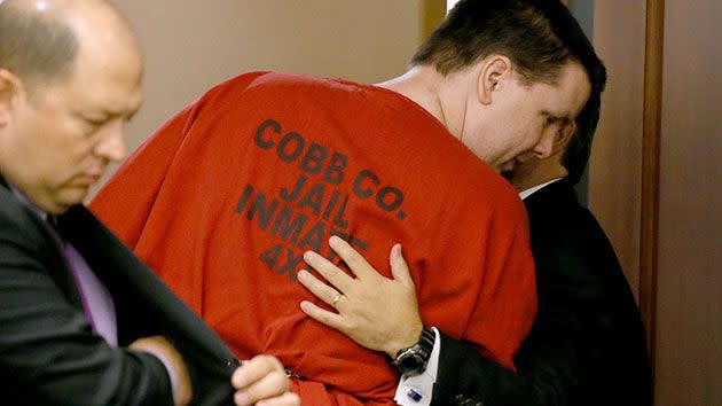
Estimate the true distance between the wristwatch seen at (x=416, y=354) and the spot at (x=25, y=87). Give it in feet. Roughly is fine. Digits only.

2

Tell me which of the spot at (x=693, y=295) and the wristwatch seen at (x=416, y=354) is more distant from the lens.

spot at (x=693, y=295)

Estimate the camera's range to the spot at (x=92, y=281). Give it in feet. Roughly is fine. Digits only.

5

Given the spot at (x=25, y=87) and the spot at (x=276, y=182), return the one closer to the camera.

spot at (x=25, y=87)

